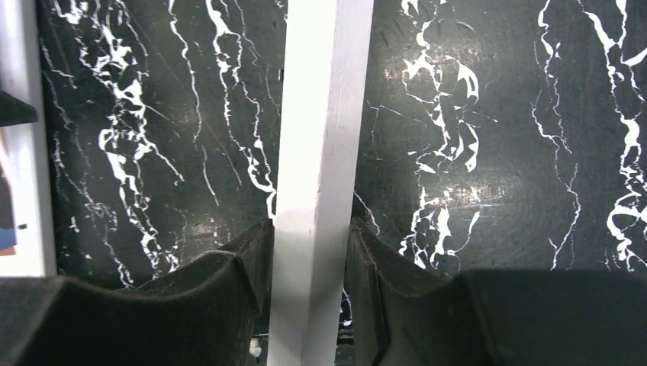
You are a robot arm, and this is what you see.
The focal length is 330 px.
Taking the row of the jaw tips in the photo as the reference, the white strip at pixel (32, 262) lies below it.
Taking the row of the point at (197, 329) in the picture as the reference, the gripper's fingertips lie above it.
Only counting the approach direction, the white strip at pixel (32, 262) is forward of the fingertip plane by 7.0 centimetres.
